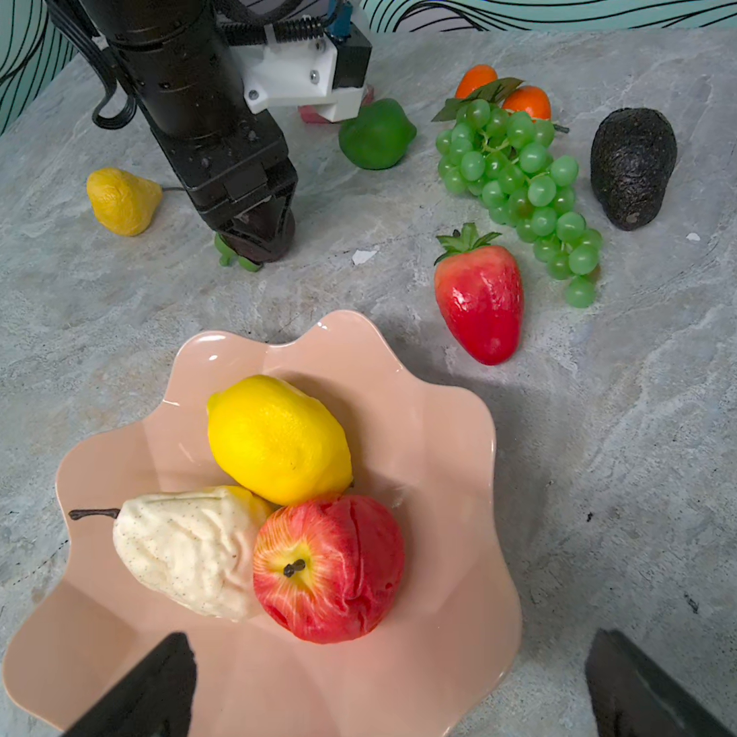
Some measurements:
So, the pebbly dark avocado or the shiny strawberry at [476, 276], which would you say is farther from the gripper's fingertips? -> the pebbly dark avocado
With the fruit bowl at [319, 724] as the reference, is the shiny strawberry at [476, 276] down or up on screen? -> up
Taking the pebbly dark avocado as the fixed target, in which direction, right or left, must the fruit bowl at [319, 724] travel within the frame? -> right
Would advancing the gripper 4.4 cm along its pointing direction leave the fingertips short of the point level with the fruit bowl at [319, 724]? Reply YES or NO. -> YES
